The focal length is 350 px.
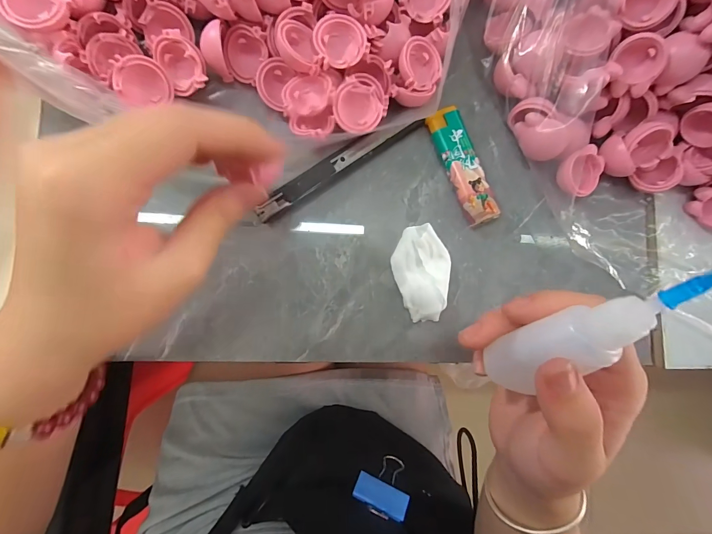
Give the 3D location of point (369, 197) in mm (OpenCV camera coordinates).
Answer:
(9, -45, 230)

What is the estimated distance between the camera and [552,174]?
0.787ft

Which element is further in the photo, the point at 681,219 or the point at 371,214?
the point at 681,219

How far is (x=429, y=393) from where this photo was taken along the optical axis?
1.331ft

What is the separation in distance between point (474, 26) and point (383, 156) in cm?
11.3

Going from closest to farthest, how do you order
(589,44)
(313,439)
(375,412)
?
(589,44) < (313,439) < (375,412)

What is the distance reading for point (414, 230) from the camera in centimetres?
22.8

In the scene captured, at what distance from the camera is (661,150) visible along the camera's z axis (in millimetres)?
230

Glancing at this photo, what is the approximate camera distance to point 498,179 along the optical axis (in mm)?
244

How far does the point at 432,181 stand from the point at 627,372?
0.150 metres

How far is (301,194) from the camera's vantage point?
21.5cm

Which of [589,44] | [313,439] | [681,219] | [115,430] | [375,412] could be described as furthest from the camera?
[115,430]

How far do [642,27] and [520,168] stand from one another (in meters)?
0.102

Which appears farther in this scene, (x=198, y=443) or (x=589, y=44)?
(x=198, y=443)

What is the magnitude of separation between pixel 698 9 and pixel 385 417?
0.399 metres

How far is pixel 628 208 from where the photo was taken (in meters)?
0.251

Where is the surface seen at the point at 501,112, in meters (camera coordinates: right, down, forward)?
(0.101, -0.108, 0.244)

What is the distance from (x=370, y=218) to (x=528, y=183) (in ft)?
0.375

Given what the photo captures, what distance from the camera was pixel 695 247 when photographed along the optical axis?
25.1 centimetres

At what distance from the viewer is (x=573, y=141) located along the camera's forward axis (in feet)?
0.760

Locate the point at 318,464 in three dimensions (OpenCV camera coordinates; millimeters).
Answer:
(-34, 179, 318)

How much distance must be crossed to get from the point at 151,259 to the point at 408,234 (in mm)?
148
